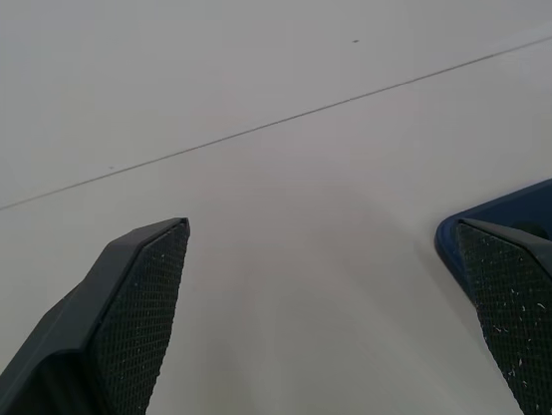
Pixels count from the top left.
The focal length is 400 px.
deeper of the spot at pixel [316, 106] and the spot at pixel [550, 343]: the spot at pixel [316, 106]
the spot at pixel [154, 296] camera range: 7.9 cm
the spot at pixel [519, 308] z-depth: 7.4 cm
